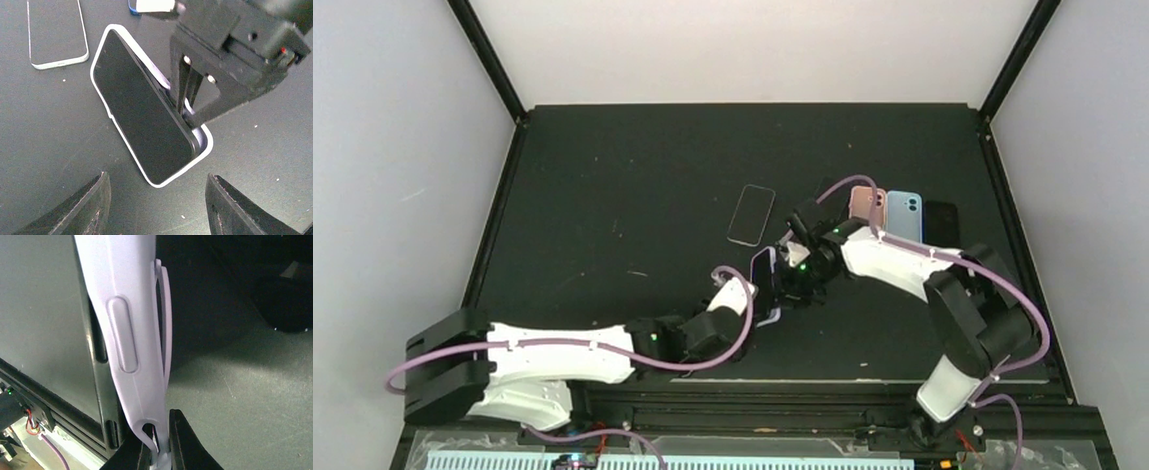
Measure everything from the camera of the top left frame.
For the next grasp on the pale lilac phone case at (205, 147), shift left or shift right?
right

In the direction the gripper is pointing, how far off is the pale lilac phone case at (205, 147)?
approximately 5.1 centimeters

